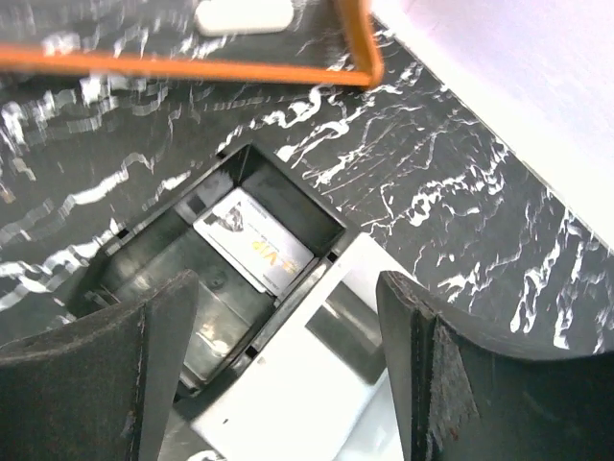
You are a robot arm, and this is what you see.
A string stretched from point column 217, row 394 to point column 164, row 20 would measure 15.0 in.
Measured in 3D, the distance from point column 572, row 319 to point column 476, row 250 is 5.5 in.
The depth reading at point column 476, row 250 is 16.6 in.
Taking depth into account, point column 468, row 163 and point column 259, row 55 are 11.0 in apart.
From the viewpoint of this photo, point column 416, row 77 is 19.1 in away.
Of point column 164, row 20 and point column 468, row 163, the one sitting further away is point column 468, row 163.
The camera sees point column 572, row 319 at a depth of 16.9 in.
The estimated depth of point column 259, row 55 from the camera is 16.6 in.
